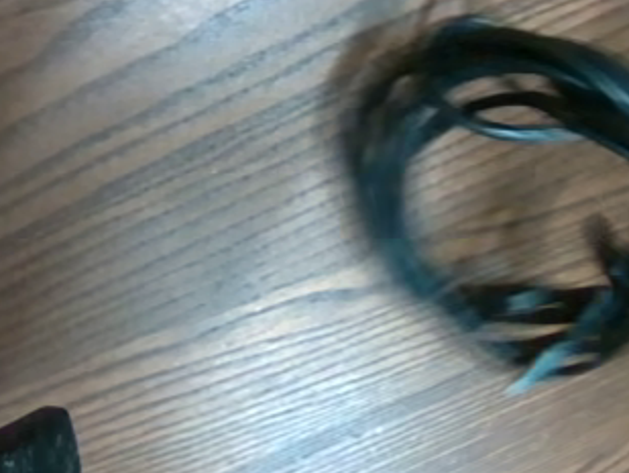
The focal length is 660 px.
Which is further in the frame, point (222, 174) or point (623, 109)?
point (623, 109)

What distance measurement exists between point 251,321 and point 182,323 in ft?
0.09

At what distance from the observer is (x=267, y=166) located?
25.4cm

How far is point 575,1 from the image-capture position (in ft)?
0.86

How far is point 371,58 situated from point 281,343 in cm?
12.1

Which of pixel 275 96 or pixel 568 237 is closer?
pixel 275 96

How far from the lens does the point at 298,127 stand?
0.825 feet

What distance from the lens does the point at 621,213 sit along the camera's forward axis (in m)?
0.30

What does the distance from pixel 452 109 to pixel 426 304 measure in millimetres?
87

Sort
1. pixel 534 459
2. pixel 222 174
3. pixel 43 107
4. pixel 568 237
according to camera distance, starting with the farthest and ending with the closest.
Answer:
pixel 534 459
pixel 568 237
pixel 222 174
pixel 43 107

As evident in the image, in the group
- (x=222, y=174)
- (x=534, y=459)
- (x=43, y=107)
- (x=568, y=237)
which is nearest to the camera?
(x=43, y=107)

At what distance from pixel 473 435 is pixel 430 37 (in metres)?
0.19

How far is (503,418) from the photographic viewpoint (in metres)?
0.33

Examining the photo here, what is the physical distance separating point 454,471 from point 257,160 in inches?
7.47

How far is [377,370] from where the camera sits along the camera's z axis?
0.974ft

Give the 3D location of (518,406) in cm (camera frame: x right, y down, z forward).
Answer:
(10.3, 8.6, 32.7)

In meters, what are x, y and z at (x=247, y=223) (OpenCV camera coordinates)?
(-0.025, -0.005, 0.259)

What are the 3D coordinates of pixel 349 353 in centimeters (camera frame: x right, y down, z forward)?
(1.6, 5.1, 29.0)

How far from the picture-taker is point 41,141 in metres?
0.23

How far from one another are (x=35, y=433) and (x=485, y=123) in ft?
0.73

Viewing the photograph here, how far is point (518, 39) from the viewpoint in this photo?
259 millimetres

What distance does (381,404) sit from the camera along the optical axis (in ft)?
1.00

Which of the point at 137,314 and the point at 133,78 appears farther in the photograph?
the point at 137,314
